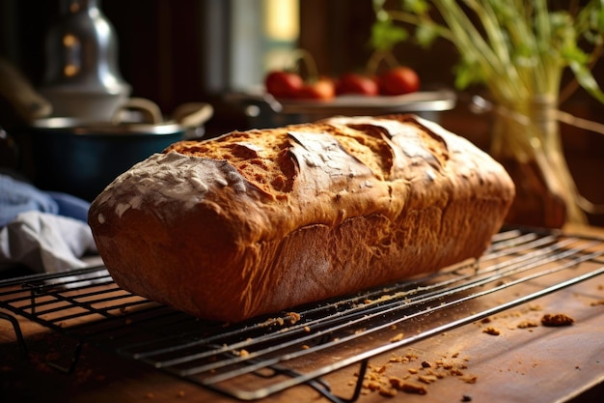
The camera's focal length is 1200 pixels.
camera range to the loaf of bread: 83.0 centimetres
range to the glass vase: 117.1 centimetres
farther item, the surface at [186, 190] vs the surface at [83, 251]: the surface at [83, 251]
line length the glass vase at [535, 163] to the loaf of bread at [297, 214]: 41.4 centimetres
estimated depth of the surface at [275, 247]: 82.8 centimetres
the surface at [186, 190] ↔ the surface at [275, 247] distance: 7.4 centimetres
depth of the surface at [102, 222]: 82.7 centimetres
